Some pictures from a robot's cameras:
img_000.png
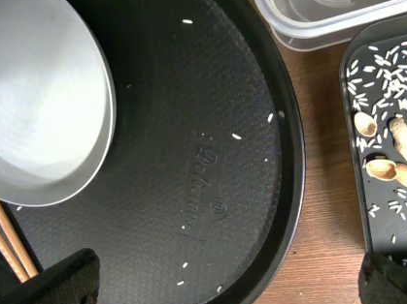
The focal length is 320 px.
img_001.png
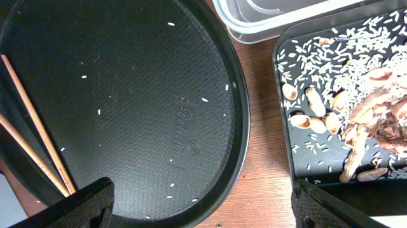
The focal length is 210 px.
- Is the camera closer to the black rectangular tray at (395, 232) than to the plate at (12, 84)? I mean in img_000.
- yep
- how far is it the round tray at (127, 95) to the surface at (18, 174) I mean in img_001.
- 0.223 m
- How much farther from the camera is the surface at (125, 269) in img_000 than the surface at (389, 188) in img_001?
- 0.086 m
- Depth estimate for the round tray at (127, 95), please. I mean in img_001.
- 0.251 m
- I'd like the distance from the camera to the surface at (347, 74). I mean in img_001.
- 0.196 m
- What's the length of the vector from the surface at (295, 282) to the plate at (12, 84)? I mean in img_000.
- 0.290 m
